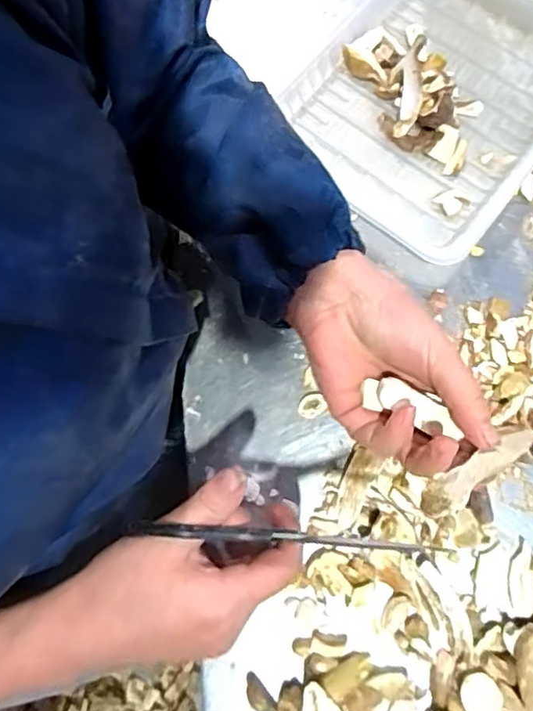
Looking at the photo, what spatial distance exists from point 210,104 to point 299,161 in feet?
0.238

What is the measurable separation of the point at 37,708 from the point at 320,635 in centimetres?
65.4

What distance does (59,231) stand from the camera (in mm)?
227

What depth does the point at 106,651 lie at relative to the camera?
0.327m

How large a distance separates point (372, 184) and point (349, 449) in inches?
8.18

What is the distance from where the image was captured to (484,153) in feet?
1.494

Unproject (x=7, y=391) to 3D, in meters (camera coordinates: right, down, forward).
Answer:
(-0.092, 0.009, 0.232)

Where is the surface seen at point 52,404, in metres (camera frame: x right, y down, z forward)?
(-0.081, 0.014, 0.249)

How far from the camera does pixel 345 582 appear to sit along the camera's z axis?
0.416 meters

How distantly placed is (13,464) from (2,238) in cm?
8.7

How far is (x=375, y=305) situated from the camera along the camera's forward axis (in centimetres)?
30.2

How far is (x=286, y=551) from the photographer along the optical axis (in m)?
0.349

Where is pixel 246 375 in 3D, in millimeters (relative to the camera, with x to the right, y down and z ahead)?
(-12, 7, 455)

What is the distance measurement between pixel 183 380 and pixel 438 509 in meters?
0.233

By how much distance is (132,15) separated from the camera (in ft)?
0.922

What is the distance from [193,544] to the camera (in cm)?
33.3

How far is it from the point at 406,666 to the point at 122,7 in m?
0.414

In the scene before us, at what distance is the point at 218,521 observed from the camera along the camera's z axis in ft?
1.073
